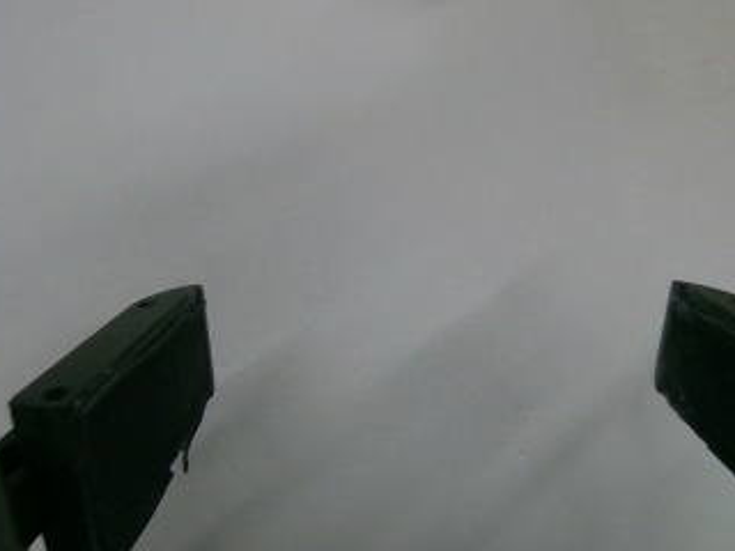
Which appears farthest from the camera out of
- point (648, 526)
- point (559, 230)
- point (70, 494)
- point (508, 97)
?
point (508, 97)

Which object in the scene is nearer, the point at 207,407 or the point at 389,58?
the point at 207,407

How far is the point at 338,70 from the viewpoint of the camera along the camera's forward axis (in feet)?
0.563

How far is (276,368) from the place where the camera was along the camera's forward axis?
4.79 inches

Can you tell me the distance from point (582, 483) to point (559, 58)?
14.7 centimetres

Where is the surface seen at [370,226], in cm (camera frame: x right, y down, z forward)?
(0.1, -1.4, 14.2)

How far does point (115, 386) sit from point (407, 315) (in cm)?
7.8

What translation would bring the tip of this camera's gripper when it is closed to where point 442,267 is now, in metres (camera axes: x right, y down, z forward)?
(0.008, -0.010, 0.024)

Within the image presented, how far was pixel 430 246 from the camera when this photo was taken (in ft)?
0.459

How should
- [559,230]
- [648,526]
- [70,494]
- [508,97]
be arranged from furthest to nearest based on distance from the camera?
[508,97]
[559,230]
[648,526]
[70,494]

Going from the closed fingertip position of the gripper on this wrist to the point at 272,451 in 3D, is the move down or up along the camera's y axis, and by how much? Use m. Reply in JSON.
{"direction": "down", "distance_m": 0.032}

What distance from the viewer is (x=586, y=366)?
0.126 metres

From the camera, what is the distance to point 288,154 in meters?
0.153

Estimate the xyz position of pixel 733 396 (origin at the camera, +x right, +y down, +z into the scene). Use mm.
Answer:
(55, 18, 73)

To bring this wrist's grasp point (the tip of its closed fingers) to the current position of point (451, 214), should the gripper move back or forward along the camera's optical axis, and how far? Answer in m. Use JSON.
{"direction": "forward", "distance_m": 0.032}

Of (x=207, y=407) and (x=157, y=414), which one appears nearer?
(x=157, y=414)

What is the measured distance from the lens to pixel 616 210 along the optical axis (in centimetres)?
14.9

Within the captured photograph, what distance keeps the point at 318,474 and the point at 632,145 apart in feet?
0.464

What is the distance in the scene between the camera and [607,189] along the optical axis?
15.3cm

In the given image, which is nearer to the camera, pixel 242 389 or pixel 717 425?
pixel 717 425

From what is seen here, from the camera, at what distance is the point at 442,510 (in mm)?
108

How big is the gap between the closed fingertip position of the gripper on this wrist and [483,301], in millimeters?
27

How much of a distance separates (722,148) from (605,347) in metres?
0.092

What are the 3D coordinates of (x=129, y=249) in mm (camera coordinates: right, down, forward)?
(-64, -7, 135)

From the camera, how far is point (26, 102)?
6.18 inches

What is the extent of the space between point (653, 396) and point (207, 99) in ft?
0.511

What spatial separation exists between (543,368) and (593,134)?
87 mm
